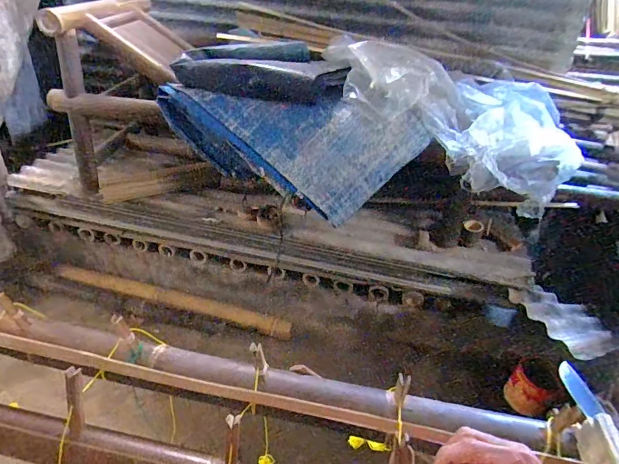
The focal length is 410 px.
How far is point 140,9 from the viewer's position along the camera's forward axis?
1526mm

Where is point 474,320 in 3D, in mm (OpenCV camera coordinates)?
(582, 315, 1491)

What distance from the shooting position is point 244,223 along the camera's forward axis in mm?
1490

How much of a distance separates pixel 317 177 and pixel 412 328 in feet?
2.448

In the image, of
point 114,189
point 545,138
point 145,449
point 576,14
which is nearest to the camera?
point 145,449

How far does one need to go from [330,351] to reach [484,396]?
0.587 metres

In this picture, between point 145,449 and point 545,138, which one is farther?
point 545,138

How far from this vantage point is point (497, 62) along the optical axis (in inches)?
57.25

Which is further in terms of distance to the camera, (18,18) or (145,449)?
(18,18)

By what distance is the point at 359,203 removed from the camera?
1.259m

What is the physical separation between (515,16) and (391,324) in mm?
1141

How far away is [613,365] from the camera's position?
1173mm

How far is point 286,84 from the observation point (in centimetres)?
117.3

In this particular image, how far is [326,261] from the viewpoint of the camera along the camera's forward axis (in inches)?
60.15

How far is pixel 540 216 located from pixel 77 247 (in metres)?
1.724

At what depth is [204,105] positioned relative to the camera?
49.30 inches

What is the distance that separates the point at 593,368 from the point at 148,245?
5.137 feet

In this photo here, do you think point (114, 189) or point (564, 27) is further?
point (114, 189)

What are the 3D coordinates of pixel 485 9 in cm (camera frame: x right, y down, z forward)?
(59.8, -76.1, 143.2)

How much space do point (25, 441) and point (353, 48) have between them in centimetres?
119.8

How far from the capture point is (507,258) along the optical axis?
1.400 meters

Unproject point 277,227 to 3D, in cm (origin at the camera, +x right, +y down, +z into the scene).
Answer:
(-11.8, -1.7, 147.7)

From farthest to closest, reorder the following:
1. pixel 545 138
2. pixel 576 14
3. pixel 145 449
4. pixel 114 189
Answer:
pixel 114 189 → pixel 576 14 → pixel 545 138 → pixel 145 449
